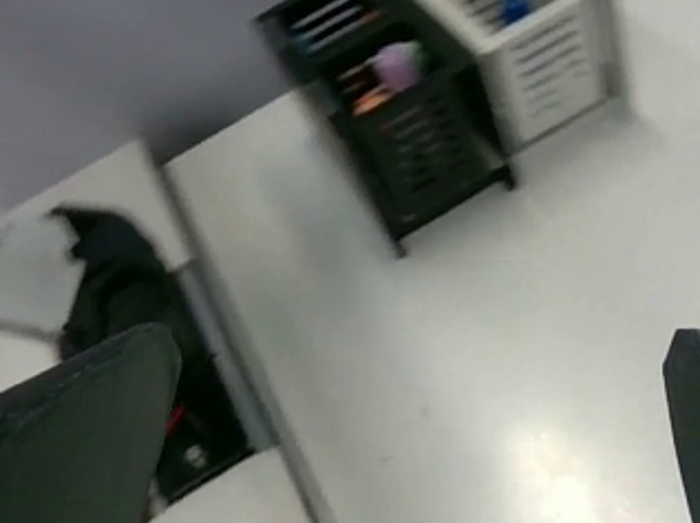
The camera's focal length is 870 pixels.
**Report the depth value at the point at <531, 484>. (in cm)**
51.3 cm

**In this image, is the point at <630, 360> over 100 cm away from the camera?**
no

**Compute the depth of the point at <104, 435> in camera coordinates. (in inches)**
4.9 in

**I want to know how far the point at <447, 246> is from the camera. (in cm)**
65.3 cm

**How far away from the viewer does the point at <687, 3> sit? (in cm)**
72.4 cm

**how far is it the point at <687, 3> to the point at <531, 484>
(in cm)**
45.7 cm

